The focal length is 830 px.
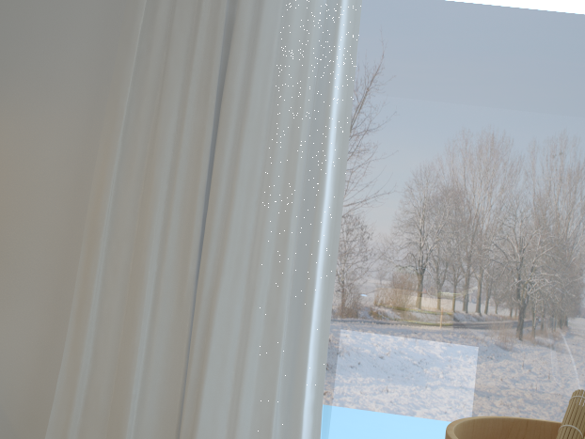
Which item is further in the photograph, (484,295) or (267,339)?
(484,295)

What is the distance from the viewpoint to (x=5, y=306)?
2569 mm

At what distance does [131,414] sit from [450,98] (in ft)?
4.38

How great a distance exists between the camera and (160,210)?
8.06 feet

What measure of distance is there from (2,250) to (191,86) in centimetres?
77

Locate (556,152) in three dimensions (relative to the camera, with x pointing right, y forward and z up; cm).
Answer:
(82, 256, 21)

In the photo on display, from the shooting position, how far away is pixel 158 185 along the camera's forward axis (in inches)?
96.4

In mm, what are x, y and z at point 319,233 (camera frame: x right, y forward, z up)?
(78, 2430, -39)

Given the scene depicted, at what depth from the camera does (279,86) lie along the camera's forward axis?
243 centimetres

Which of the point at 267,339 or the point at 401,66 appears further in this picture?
the point at 401,66

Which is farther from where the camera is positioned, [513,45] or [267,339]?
[513,45]

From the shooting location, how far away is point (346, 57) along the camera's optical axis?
2.48 meters

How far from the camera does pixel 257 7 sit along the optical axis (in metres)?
2.46

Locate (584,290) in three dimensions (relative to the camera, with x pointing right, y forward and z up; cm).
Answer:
(89, 256, -21)

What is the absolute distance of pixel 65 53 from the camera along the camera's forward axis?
8.41ft

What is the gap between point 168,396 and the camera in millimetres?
2453

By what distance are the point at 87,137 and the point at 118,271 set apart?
0.43m

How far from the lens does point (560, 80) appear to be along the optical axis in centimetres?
256

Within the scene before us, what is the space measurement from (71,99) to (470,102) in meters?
1.25

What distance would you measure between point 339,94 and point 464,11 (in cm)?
51

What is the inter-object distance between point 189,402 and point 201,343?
17 centimetres
